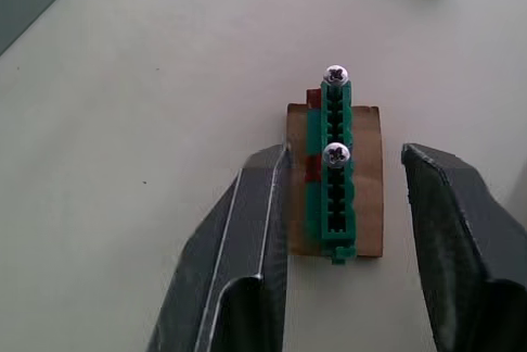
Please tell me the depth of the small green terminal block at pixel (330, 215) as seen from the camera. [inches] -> I'd say 3.9 in.
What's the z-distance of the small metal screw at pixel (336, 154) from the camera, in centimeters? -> I'd say 10.1 cm.
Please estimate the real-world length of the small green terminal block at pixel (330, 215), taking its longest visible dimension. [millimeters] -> Estimated 47 mm.
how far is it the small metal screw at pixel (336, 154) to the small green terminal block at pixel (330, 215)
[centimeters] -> I get 1.4 cm.
